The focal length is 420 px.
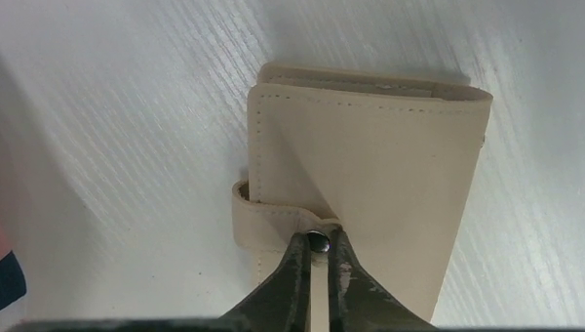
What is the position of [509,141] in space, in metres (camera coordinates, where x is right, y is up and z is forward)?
(0.079, 0.009, 0.147)

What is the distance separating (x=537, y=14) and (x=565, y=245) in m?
0.098

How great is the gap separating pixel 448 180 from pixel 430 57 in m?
0.041

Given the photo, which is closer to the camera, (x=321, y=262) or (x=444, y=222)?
(x=321, y=262)

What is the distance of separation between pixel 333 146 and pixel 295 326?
77mm

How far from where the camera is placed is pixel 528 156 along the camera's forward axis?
15.0 cm

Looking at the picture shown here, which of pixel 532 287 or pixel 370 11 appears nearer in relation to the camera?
pixel 370 11

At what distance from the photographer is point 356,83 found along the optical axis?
0.140 meters

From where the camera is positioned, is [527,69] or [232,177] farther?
[232,177]

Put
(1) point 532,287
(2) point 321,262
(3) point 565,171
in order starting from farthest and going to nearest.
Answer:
(1) point 532,287, (3) point 565,171, (2) point 321,262

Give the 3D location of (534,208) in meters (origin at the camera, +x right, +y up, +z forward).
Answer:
(0.096, -0.017, 0.159)

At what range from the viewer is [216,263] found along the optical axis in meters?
0.178

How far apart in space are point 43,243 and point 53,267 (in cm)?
1.2

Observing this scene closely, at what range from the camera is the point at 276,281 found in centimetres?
9.5

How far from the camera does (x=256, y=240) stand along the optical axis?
15.8 cm

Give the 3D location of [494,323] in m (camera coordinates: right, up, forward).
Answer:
(0.096, -0.074, 0.188)

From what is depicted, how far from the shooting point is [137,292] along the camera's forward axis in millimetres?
188

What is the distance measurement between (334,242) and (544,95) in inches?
3.50

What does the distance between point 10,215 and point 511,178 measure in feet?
0.639

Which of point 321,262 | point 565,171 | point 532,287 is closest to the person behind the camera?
point 321,262

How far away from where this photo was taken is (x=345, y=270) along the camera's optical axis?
0.101m

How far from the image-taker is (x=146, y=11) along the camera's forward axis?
135 mm

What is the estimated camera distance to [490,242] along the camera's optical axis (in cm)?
16.8
